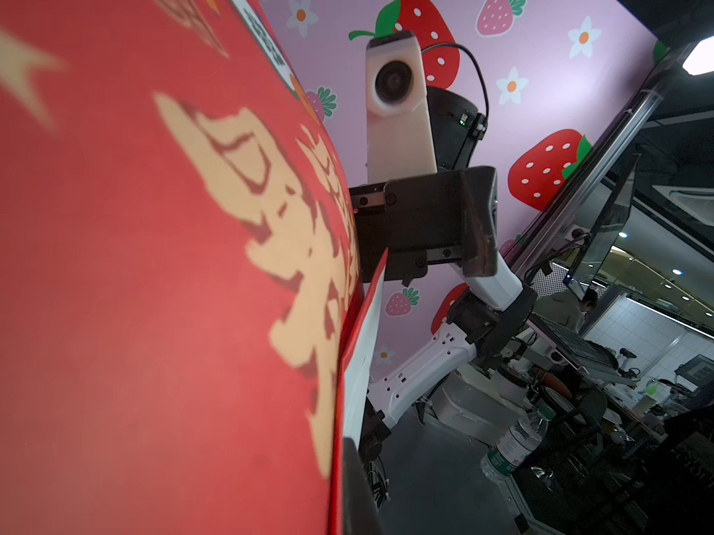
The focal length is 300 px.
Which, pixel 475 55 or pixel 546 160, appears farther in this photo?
pixel 546 160

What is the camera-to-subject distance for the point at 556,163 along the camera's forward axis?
65.6 cm

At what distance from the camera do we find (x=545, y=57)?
599 mm

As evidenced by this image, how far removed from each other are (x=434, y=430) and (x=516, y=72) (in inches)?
30.20

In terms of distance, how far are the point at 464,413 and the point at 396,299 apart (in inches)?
13.69

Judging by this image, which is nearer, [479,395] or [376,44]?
[376,44]

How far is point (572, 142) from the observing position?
644 mm

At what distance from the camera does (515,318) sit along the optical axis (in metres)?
0.503

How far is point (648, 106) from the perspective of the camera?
0.603 m

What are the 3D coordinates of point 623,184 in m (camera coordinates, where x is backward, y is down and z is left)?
(-0.517, -0.126, -0.433)

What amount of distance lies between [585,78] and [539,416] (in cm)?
65.6

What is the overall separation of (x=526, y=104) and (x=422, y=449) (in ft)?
2.356

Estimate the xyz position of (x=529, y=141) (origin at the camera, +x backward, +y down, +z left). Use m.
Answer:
(-0.643, -0.240, -0.352)

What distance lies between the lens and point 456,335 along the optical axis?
51.9cm

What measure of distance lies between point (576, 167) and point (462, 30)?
348 mm

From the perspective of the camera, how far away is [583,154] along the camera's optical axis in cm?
65.1

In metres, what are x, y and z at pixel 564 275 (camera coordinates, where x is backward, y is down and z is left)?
(-0.542, 0.015, -0.360)

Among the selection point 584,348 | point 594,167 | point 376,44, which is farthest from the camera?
point 584,348

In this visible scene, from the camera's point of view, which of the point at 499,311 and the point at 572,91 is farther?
the point at 572,91

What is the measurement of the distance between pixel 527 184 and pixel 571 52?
225mm

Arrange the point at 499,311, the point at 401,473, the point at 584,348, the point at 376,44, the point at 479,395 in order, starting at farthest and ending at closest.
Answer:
1. the point at 479,395
2. the point at 584,348
3. the point at 401,473
4. the point at 499,311
5. the point at 376,44

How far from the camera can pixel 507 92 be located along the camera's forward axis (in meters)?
0.617

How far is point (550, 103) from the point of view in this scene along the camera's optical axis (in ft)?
2.042
